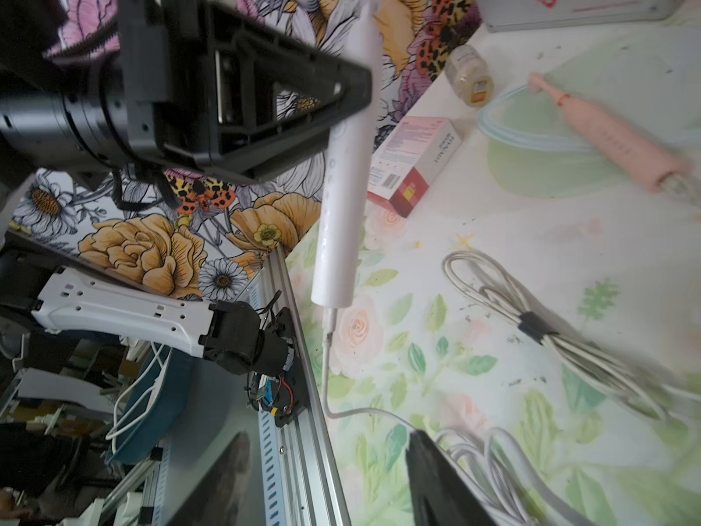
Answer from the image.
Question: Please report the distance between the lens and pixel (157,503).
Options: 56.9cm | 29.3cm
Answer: 56.9cm

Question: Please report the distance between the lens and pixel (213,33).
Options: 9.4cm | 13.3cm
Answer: 13.3cm

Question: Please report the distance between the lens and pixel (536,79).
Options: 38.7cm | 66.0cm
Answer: 38.7cm

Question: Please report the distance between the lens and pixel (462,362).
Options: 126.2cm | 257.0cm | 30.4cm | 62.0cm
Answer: 30.4cm

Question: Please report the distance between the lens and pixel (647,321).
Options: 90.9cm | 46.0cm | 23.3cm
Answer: 23.3cm

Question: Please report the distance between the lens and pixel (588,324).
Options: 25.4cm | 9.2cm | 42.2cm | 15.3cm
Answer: 25.4cm

